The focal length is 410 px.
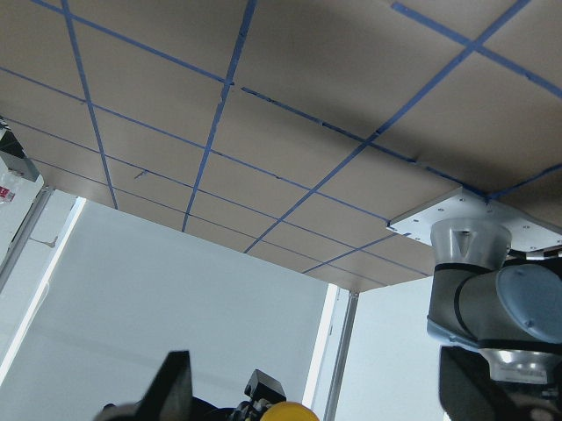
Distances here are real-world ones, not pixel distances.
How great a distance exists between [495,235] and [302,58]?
50.9cm

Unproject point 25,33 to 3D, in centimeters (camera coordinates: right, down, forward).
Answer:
(-40.7, -27.2, 62.8)

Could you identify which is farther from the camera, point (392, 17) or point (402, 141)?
point (402, 141)

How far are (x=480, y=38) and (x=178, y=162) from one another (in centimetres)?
67.3

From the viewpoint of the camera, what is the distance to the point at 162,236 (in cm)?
227.7

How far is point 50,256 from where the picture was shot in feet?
6.872

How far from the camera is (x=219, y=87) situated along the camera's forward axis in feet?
2.054

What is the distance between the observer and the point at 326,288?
2.436m

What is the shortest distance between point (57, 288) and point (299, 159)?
184.1 centimetres

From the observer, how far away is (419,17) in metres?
0.428

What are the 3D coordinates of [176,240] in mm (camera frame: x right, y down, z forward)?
(-620, 187, 2287)

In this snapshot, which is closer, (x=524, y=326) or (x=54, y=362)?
(x=524, y=326)

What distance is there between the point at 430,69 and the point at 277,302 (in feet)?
6.563

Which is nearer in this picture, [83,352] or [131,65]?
[131,65]

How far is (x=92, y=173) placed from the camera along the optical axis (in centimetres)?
113.7

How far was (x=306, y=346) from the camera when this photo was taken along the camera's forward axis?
2320 mm

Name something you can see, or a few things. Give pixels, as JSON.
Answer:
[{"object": "yellow button", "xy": [291, 410]}]

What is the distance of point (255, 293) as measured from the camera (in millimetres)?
2325
